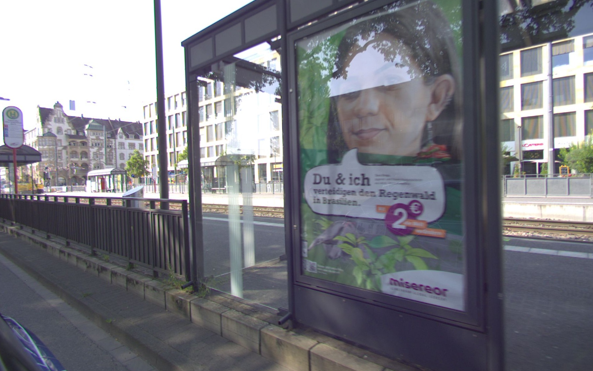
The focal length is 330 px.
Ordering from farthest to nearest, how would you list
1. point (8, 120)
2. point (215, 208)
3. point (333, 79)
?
point (215, 208)
point (8, 120)
point (333, 79)

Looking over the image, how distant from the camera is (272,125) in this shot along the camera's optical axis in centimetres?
4838

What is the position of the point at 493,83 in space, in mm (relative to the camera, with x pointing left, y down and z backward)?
(-939, -472, -1568)

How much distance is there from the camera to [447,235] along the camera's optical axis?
26.4ft

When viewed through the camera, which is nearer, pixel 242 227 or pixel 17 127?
pixel 242 227

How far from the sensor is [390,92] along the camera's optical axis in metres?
2.03

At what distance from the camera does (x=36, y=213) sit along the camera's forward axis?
755cm

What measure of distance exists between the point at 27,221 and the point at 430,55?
10210 millimetres

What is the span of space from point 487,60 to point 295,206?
49.5 feet

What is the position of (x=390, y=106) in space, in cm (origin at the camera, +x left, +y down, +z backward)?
(-57, -47, -200)

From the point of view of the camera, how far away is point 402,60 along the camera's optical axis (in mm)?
1920

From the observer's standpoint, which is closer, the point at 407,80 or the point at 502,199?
the point at 502,199

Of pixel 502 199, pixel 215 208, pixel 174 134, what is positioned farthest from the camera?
pixel 174 134

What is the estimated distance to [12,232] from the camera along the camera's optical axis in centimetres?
886

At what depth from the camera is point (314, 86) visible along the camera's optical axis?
2298 millimetres

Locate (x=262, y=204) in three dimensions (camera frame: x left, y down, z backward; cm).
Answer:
(188, 101, -1807)

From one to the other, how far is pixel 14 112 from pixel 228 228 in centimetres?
922

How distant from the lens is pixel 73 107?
15.7m

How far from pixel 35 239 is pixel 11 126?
19.2 feet

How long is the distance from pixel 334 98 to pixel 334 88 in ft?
0.29

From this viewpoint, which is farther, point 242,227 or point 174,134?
point 174,134

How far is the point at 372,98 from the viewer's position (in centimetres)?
210

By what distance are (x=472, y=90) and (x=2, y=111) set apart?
1391 centimetres
